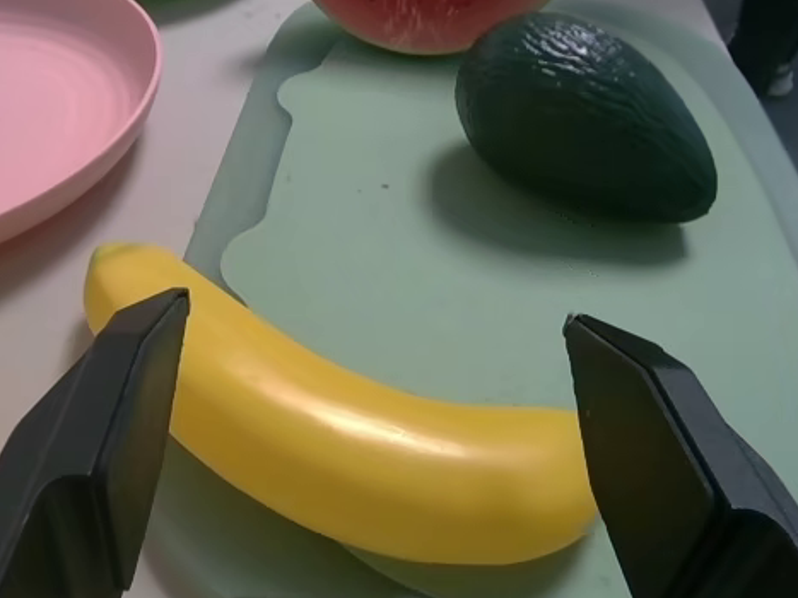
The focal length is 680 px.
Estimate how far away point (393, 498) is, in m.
0.141
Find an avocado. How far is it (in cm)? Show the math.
Location: (566, 108)
Endpoints: (460, 66), (713, 166)
Span in the image = sqrt((713 - 460)**2 + (166 - 66)**2) = 272 px
Real span ~ 9.0 cm
Distance = focal length * real span / span in the image = 680 * 9.0 / 272 = 22.5 cm
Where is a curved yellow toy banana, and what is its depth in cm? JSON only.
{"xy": [395, 474], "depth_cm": 14.2}
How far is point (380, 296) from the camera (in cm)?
21.9
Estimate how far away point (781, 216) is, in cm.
24.0
